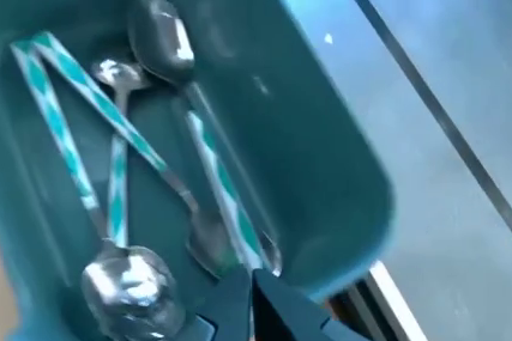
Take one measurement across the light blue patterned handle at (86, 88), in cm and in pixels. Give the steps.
True size: about 9.3 cm
Endpoints: (37, 34), (162, 171)
Apparent size = sqrt((162 - 37)^2 + (171 - 34)^2) = 185 px
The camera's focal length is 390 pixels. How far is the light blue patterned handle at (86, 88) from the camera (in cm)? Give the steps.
Depth = focal length * true size / apparent size = 390 * 9.3 / 185 = 19.6 cm
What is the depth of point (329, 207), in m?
0.178
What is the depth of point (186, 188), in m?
0.204
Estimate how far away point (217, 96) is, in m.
0.218
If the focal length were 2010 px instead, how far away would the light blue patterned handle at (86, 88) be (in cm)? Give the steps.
Depth = focal length * true size / apparent size = 2010 * 9.3 / 185 = 101.0 cm
